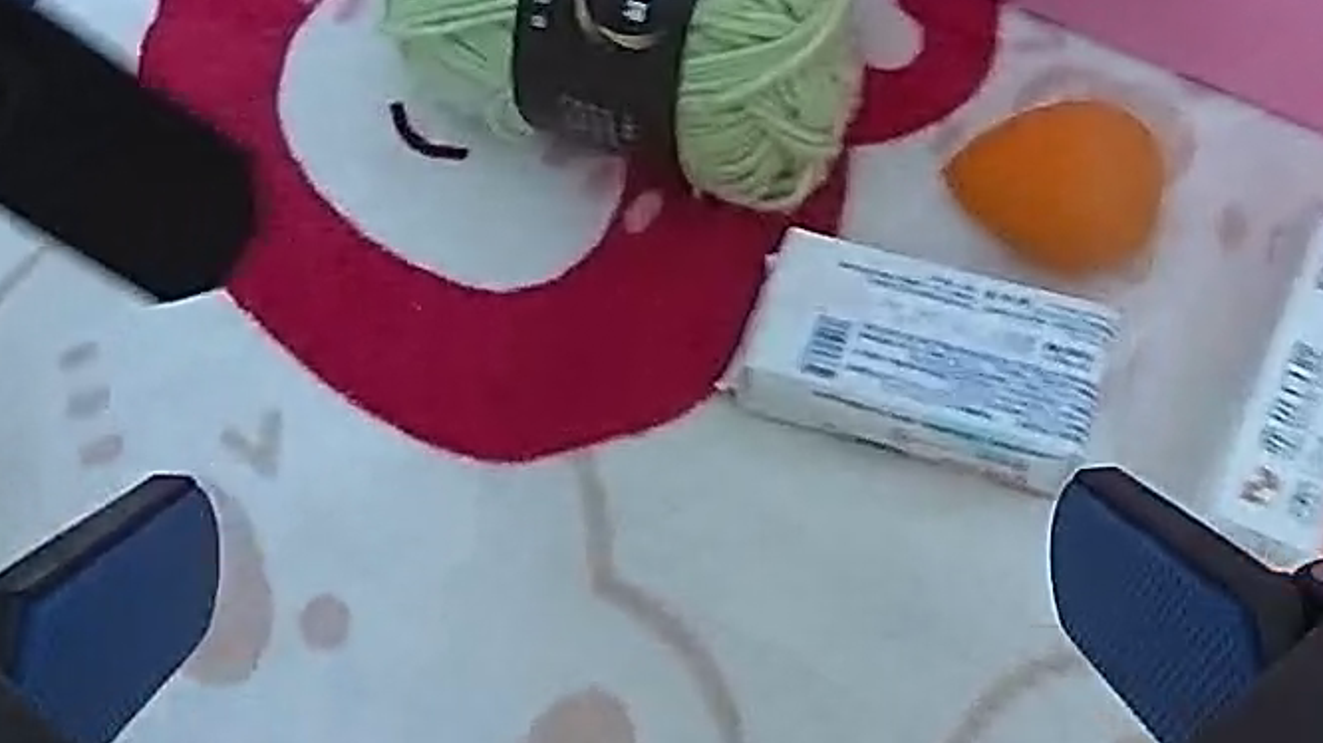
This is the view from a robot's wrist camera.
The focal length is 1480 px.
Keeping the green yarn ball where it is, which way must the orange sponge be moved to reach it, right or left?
Left

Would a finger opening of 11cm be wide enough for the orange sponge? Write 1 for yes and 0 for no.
1

